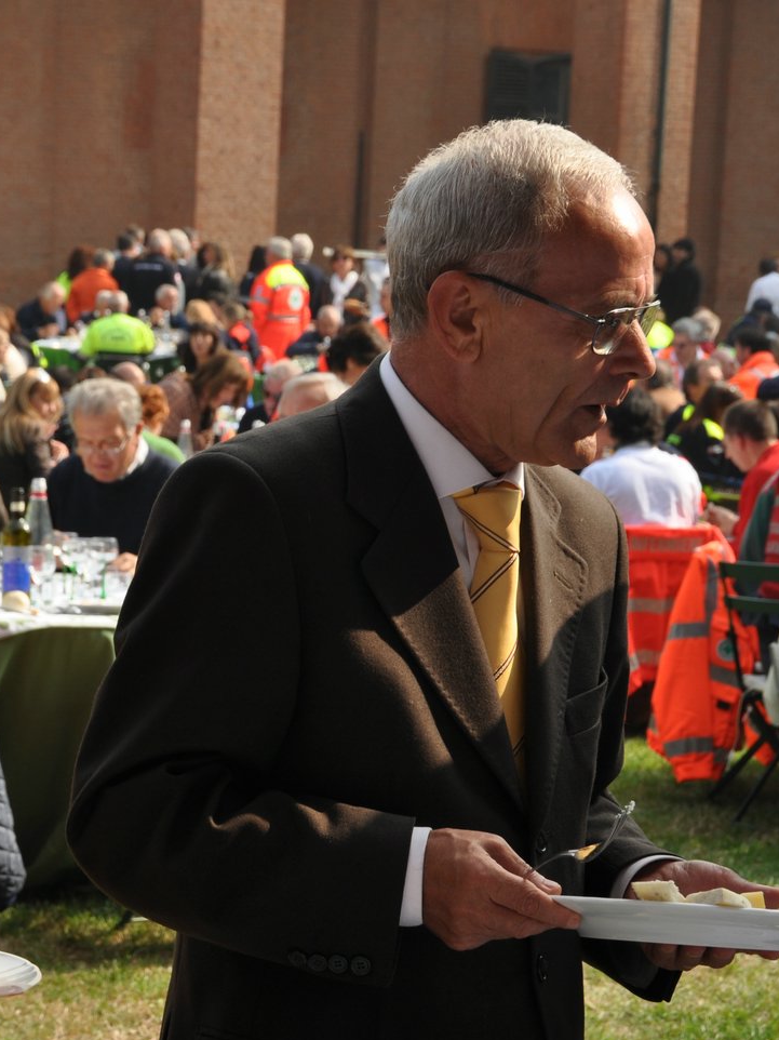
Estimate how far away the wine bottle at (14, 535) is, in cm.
641.4
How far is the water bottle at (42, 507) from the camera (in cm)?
700.0
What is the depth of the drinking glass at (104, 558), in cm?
686.7
